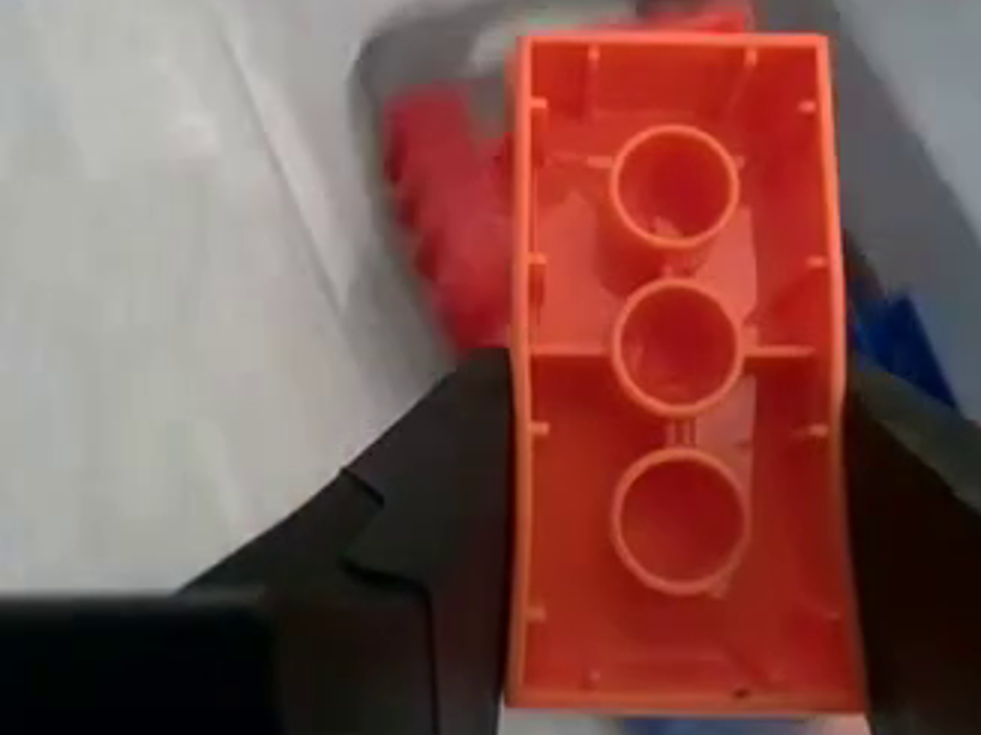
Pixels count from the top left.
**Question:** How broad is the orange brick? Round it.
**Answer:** About 3 cm.

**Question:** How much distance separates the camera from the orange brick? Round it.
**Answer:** About 9 cm.

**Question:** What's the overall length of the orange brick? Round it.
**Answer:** About 6 cm.

